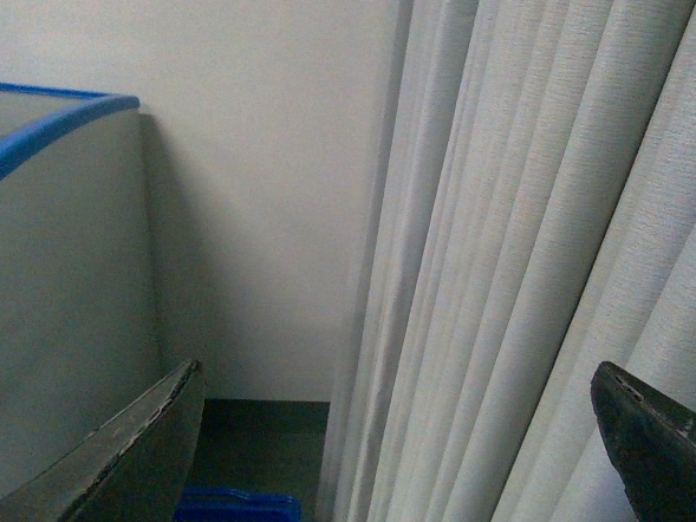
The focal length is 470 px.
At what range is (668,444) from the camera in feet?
0.249

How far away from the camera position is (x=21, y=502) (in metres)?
0.061

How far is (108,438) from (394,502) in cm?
50.6

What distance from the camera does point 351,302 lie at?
70.1 centimetres

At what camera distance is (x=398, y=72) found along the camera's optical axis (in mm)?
549

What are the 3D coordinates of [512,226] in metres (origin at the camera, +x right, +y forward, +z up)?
(0.104, 0.295, 0.022)

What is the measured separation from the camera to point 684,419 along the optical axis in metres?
0.077

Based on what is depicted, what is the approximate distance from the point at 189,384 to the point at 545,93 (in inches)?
10.11

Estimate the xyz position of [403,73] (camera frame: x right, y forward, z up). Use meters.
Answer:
(0.061, 0.516, 0.204)

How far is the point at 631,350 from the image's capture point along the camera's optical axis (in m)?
0.214

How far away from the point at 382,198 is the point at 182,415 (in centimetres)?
55.4

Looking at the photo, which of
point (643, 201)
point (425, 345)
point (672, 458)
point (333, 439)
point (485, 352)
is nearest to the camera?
point (672, 458)

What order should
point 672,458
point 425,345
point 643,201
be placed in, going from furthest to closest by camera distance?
point 425,345 → point 643,201 → point 672,458

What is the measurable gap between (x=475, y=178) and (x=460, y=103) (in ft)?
0.240

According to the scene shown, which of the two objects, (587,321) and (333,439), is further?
(333,439)

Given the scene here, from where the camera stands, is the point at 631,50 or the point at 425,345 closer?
the point at 631,50

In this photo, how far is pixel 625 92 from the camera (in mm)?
213

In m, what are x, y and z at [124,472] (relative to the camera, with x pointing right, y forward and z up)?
(-0.033, 0.068, -0.031)

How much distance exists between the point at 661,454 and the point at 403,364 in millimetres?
437

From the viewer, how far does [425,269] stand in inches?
17.85

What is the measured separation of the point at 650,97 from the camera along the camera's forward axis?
21.0 centimetres

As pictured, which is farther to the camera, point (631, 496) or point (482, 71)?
point (482, 71)
